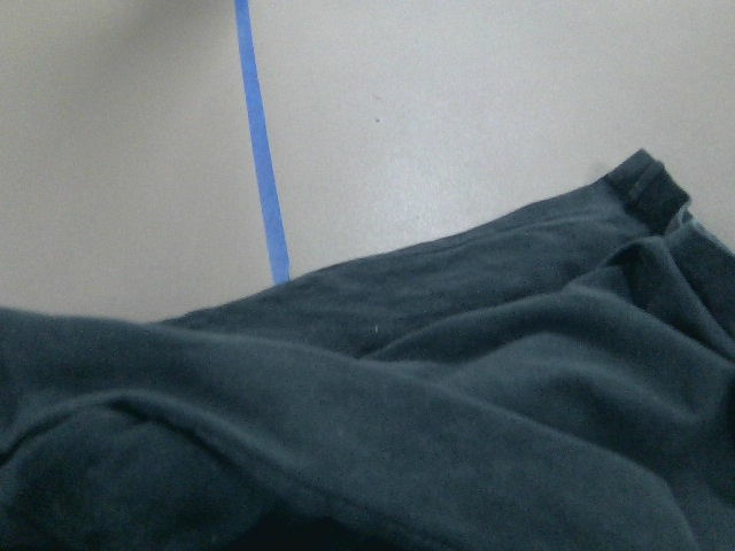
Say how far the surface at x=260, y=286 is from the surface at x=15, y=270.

about 12.7 cm

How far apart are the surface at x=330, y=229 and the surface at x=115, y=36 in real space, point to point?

about 23.1 cm

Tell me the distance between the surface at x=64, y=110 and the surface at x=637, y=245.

about 34.6 cm

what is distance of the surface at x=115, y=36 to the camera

about 37.6 cm

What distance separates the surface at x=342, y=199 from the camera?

about 30.2 cm

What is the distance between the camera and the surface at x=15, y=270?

about 27.3 cm

